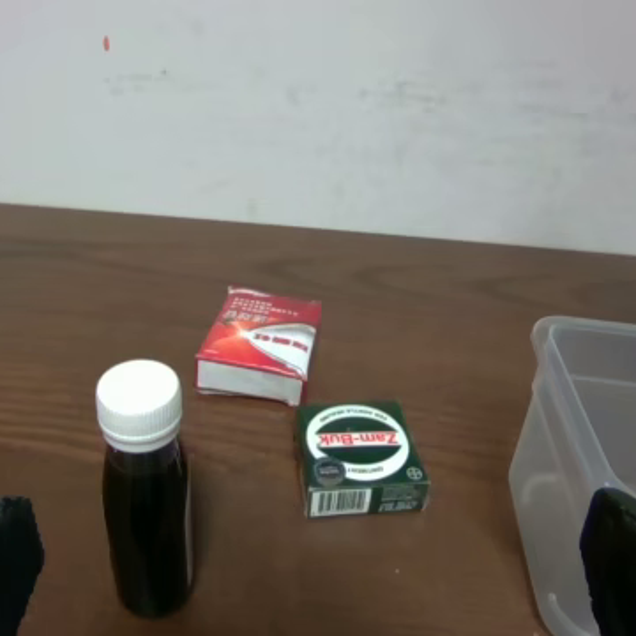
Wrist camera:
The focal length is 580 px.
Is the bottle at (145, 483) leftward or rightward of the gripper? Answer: left
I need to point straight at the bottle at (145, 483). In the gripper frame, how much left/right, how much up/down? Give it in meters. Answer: left 0.054, then down 0.072
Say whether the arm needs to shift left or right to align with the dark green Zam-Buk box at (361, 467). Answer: right
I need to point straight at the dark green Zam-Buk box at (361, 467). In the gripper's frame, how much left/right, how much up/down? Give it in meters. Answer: right 0.033, then down 0.126
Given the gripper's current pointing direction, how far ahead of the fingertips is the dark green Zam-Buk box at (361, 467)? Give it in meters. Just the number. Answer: 0.161
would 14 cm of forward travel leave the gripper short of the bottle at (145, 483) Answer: no
